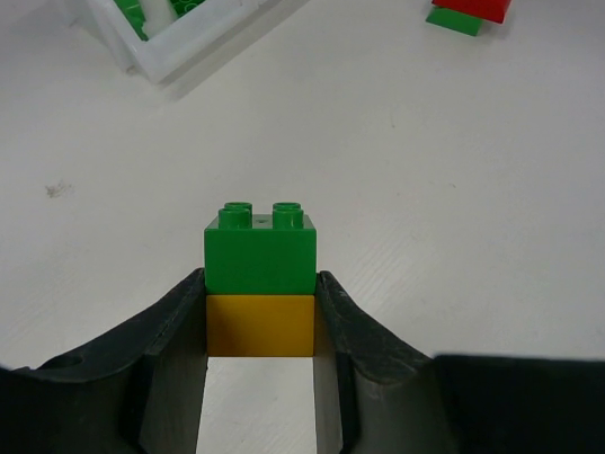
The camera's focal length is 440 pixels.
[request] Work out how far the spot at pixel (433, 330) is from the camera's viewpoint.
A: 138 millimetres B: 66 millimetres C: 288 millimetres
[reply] C
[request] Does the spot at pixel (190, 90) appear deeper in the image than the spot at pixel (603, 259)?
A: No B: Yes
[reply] B
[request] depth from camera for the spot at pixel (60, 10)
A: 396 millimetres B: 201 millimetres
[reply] A
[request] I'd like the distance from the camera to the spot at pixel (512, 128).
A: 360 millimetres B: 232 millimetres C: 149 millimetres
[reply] A
